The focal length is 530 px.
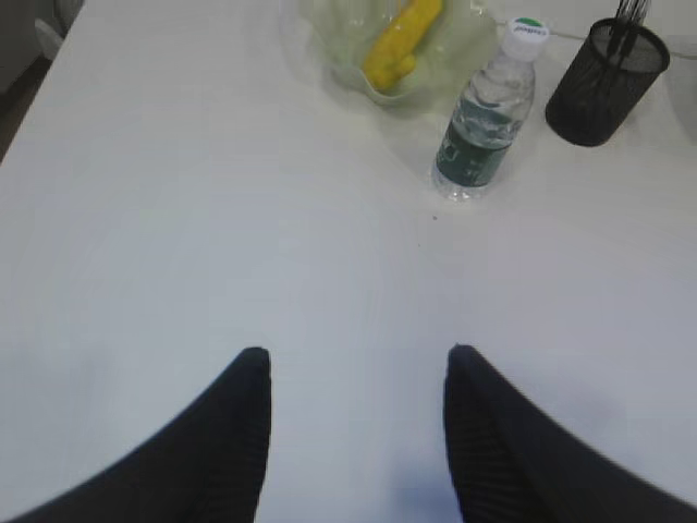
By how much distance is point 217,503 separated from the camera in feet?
0.258

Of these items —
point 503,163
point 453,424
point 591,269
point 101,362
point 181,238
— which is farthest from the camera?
point 503,163

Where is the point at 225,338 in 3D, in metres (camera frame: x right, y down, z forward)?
(-0.098, 0.076, 0.428)

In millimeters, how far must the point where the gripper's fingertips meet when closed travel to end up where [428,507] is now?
310

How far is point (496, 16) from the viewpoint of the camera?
0.694 meters

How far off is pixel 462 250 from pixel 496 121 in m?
0.123

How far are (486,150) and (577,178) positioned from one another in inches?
6.37

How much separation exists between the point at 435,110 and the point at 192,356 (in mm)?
365

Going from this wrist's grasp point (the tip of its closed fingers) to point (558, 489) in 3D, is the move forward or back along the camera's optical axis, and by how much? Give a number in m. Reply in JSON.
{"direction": "back", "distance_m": 0.053}

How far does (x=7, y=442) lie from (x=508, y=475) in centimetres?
39.9

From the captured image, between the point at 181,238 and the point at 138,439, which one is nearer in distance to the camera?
the point at 138,439

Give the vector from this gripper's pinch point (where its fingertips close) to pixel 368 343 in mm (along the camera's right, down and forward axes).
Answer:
(14, 51, 321)

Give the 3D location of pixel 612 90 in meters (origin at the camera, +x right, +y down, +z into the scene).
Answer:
(0.259, -0.150, 0.532)

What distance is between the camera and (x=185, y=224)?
1.561 ft

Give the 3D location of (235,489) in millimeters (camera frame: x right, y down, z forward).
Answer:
(-19, 41, 91)

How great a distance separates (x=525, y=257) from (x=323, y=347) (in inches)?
8.37

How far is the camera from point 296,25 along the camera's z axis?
2.076 feet

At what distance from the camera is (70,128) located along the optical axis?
0.513 metres

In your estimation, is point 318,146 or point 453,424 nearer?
point 453,424

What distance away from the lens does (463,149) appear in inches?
18.59

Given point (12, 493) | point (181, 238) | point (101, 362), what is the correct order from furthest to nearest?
point (181, 238)
point (101, 362)
point (12, 493)

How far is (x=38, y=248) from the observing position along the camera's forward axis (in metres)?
0.446

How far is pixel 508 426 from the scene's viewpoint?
0.085 m

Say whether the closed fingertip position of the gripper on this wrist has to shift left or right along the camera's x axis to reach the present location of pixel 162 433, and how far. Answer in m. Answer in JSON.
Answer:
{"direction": "left", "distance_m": 0.031}

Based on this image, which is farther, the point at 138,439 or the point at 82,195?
the point at 82,195

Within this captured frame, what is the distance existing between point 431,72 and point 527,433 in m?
0.592

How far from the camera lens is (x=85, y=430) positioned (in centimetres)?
37.9
